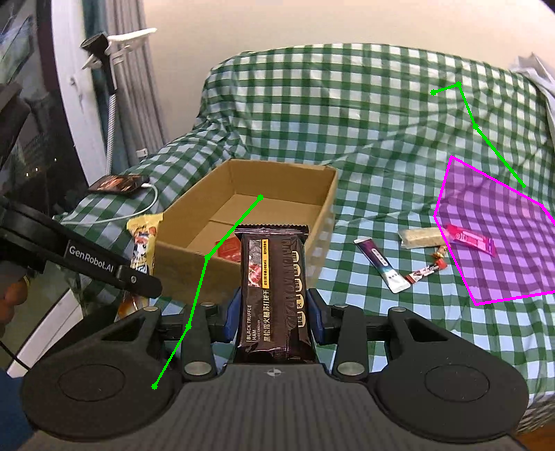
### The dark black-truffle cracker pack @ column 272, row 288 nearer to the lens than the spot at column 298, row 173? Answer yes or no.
Yes.

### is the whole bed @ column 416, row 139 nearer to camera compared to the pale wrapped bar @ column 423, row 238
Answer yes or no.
No.

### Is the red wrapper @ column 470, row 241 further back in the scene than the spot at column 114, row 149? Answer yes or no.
No.

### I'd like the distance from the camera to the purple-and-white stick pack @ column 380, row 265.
46.1 cm.

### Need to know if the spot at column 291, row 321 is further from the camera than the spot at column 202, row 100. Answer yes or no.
No.

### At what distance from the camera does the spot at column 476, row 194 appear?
56.7 cm.

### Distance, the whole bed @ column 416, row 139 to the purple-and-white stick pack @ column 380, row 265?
37.5 cm.

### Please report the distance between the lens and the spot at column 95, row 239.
38.9 cm.

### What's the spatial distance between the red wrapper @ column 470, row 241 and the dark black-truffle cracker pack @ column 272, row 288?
55.6 cm.

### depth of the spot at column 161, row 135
108.9 cm.

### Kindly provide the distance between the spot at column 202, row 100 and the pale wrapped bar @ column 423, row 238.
84.2 cm.

